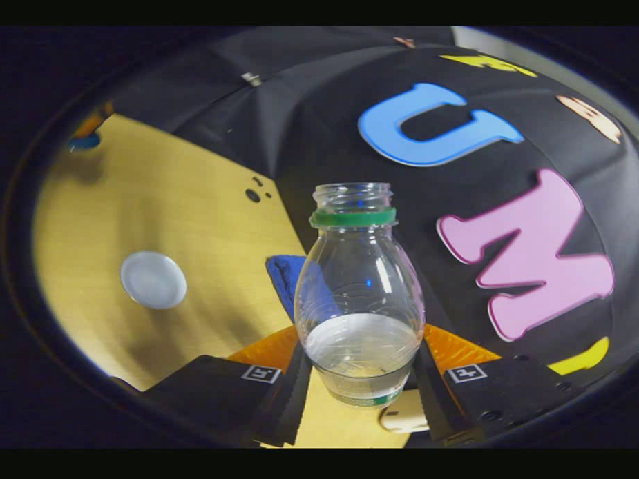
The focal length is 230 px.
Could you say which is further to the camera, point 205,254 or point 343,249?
point 205,254

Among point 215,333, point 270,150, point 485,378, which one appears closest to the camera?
point 485,378

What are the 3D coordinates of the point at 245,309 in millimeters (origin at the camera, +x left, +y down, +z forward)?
(117, 119, 307)

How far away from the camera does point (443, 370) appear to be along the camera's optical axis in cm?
6.7

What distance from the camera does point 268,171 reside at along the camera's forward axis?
65.0cm

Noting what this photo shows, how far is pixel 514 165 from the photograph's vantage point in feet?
0.899

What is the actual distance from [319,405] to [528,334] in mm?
440

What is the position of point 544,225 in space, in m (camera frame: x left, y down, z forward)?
(-0.417, -0.035, 0.246)

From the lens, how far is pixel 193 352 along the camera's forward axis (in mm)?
196

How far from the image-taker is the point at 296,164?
58.8cm

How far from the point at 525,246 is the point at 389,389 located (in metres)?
0.396

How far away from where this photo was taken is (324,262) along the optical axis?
0.091m

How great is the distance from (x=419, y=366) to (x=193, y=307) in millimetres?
261

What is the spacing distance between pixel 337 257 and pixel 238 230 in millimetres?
357

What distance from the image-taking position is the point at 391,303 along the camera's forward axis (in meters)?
0.084

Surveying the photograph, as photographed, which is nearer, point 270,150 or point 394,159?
point 394,159

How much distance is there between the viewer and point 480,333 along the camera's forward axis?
1.034ft

